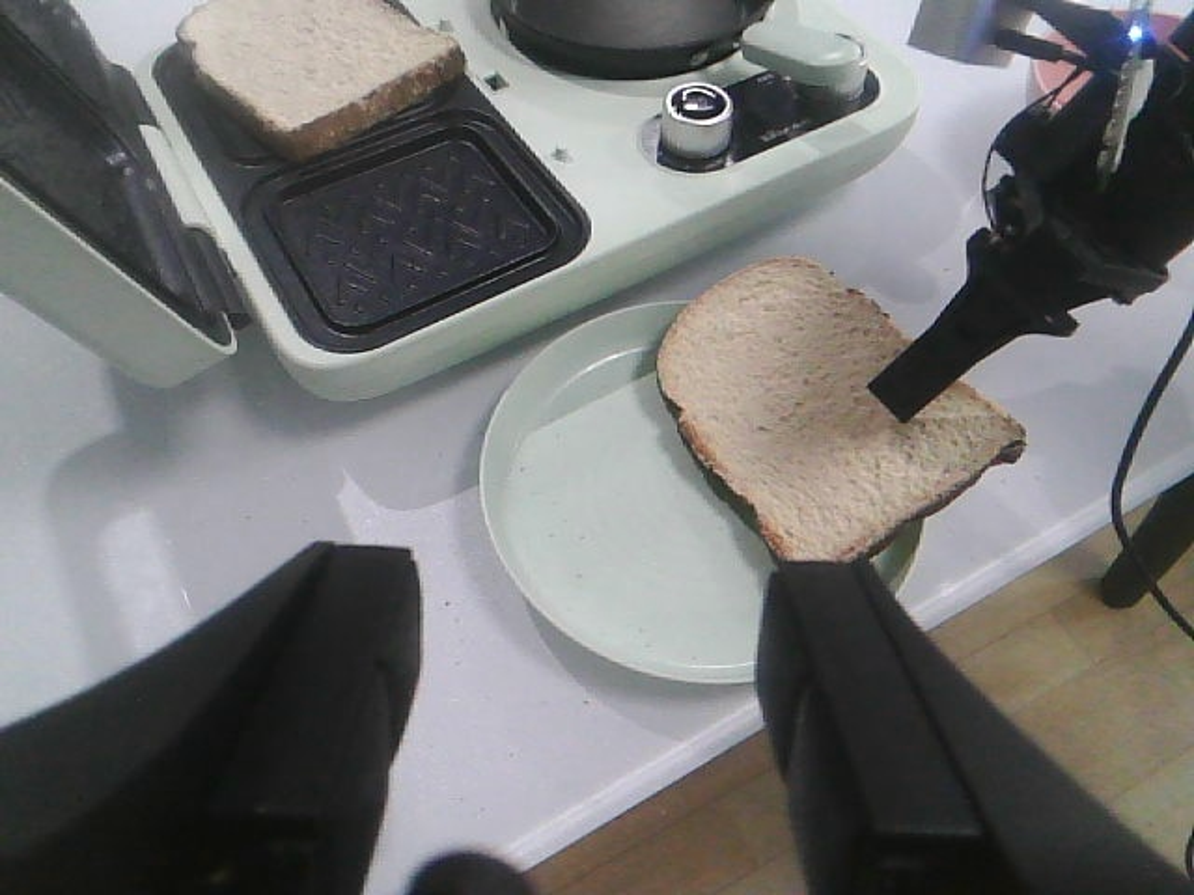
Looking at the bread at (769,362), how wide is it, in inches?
5.3
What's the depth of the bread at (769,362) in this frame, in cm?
40.2
